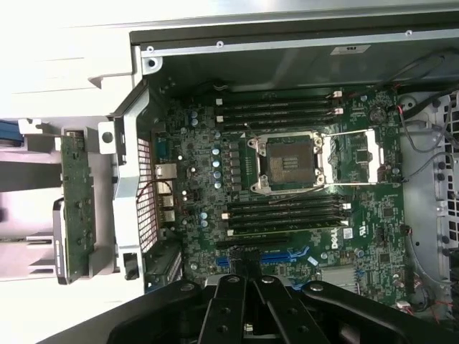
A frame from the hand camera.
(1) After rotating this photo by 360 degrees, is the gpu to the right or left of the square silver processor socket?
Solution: Left
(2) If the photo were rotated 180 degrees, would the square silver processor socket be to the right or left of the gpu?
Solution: Left
